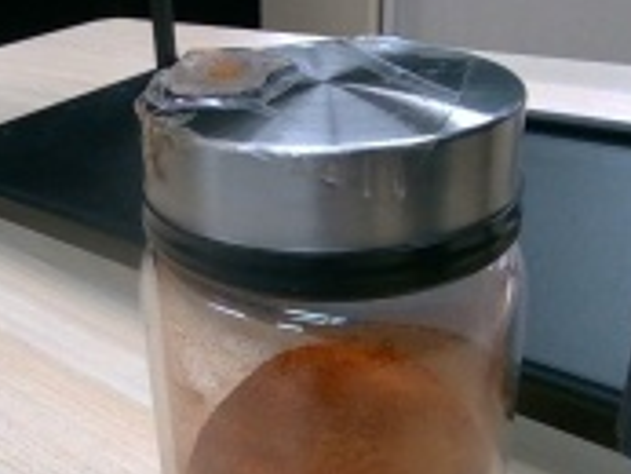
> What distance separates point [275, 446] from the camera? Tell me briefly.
13 cm.
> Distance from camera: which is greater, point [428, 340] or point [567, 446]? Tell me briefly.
Point [567, 446] is further away.
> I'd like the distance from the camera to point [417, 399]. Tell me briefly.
Around 13 cm.
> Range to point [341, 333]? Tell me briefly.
Depth: 12 cm.
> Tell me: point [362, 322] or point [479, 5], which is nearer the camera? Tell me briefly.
Point [362, 322], by the look of it.
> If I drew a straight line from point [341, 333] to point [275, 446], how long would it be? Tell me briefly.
Best guess: 2 cm.
